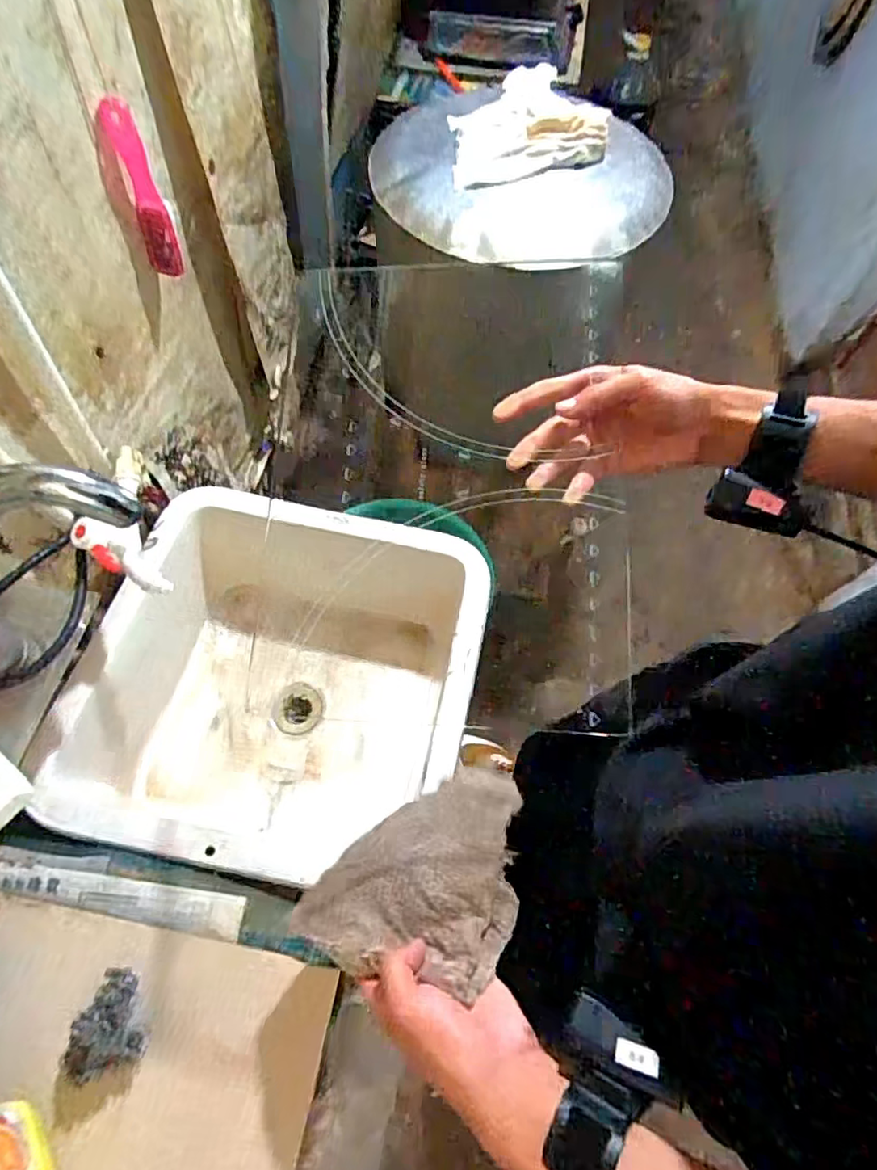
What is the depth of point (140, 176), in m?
0.684
